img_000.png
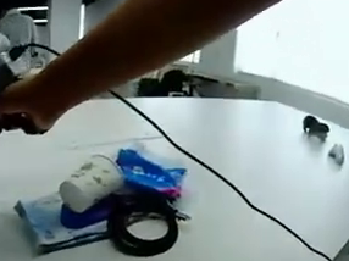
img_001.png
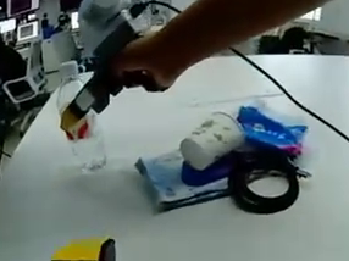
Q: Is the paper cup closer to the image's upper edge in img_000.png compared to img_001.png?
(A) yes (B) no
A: (B) no
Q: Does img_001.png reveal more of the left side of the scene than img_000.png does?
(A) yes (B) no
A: (A) yes
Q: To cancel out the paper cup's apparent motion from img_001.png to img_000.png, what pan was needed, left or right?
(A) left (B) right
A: (A) left
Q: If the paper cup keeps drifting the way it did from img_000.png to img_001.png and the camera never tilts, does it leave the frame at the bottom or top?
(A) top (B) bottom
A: (A) top
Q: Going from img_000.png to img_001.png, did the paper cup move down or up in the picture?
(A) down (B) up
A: (B) up
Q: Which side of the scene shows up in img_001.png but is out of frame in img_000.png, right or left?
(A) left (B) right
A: (A) left
